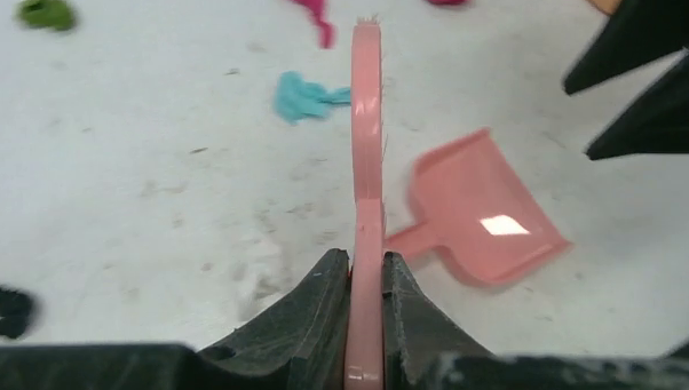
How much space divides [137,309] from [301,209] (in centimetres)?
15.4

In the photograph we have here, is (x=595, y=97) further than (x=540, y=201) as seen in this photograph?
Yes

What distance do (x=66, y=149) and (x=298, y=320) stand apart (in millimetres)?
432

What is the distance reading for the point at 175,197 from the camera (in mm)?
441

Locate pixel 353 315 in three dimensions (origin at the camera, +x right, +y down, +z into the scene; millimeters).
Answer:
(2, 26, 108)

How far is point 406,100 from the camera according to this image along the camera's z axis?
1.680ft

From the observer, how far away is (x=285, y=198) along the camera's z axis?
45.2 centimetres

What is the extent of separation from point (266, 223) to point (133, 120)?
15.6 cm

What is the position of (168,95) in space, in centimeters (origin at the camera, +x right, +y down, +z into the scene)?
(-16.4, -9.3, 48.1)

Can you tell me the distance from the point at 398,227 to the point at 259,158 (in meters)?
0.14

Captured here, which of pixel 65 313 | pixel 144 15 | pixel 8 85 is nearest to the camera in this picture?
pixel 65 313

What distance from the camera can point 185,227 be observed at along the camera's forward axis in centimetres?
43.1

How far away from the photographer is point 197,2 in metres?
0.53

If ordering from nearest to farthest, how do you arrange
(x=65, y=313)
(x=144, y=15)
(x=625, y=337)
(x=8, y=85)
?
(x=65, y=313) < (x=625, y=337) < (x=8, y=85) < (x=144, y=15)

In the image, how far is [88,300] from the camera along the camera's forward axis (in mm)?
398

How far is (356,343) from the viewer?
0.326ft

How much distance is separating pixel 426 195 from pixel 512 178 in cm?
9.4

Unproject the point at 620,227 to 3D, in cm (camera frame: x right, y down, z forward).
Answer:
(28.1, 3.2, 47.9)

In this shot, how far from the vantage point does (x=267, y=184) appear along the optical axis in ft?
1.50

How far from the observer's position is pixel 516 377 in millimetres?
31

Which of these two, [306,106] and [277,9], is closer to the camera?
[306,106]

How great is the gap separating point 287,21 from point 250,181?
0.19m
